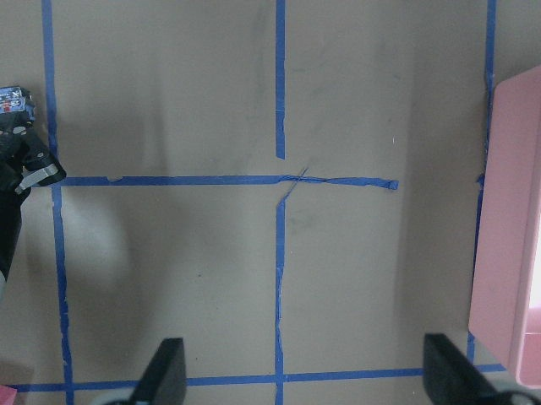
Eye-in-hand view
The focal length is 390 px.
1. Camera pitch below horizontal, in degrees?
82
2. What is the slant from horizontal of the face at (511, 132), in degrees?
86
